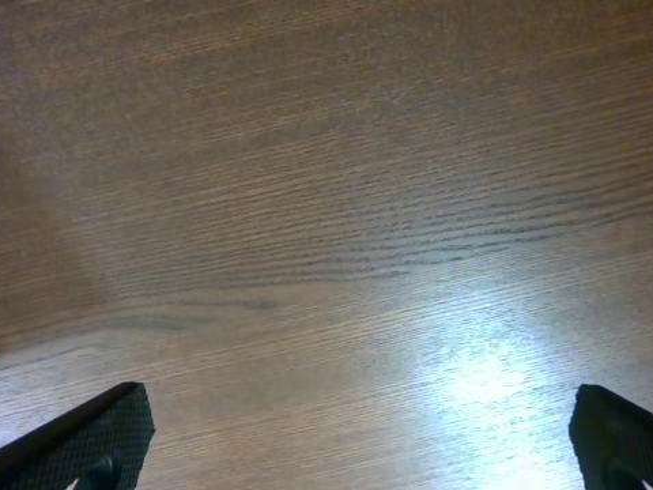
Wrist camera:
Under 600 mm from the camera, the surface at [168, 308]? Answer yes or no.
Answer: yes
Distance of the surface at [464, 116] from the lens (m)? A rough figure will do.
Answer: Roughly 0.21 m.
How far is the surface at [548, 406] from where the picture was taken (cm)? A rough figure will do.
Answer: About 27 cm.
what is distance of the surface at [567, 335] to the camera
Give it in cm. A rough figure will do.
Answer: About 25 cm.
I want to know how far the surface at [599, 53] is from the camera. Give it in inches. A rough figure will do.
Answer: Around 8 in.
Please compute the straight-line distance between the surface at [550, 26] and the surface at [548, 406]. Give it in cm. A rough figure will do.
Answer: Somewhere around 22 cm.
